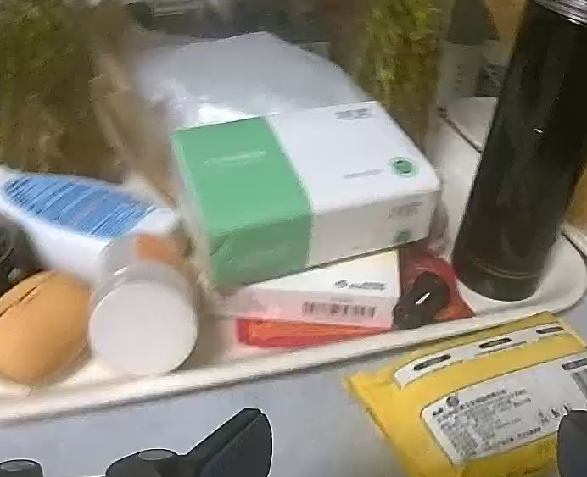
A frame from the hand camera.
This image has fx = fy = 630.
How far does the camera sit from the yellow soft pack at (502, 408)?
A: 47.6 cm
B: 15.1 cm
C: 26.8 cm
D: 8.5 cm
C

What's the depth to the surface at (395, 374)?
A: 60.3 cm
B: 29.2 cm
B

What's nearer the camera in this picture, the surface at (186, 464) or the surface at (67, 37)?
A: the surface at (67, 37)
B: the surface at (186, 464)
B

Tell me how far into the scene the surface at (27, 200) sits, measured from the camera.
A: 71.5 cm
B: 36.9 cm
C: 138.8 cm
B

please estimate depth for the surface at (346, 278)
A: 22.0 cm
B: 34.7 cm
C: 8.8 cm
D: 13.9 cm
B

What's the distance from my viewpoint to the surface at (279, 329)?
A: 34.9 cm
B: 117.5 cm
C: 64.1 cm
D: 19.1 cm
A

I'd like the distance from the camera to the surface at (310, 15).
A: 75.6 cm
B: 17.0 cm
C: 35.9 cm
A

